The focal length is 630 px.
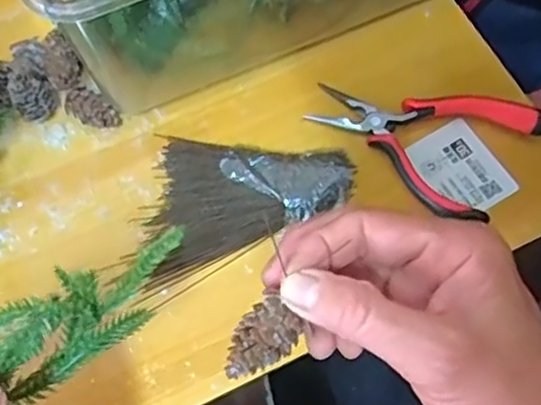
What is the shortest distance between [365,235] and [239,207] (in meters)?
0.149

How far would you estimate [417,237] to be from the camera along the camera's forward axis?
0.237 meters

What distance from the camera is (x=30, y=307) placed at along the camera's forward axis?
232 mm

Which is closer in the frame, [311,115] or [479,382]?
[479,382]

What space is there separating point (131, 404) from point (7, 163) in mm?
173

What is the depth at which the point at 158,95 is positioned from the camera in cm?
41.2

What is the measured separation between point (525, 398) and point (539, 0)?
0.472 m

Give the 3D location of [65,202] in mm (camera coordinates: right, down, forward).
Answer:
(-128, 0, 385)

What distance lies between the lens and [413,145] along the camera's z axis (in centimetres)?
41.1

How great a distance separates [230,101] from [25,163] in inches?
5.46

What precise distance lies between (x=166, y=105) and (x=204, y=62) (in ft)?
0.124

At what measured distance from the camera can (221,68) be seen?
1.361ft

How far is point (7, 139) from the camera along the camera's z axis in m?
0.399

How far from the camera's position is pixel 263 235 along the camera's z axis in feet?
1.246

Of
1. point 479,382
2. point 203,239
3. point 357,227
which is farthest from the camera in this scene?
point 203,239

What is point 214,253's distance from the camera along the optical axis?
37.8cm

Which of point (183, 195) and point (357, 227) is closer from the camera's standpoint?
point (357, 227)

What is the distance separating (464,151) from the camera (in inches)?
16.23

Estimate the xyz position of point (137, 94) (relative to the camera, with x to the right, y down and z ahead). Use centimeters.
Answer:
(-8.7, -7.1, 40.9)

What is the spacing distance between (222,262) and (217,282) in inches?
0.49

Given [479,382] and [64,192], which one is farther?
[64,192]

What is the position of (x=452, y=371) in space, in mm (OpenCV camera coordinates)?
(59, 55, 210)

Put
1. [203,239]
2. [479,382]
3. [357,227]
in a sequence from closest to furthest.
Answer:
[479,382]
[357,227]
[203,239]
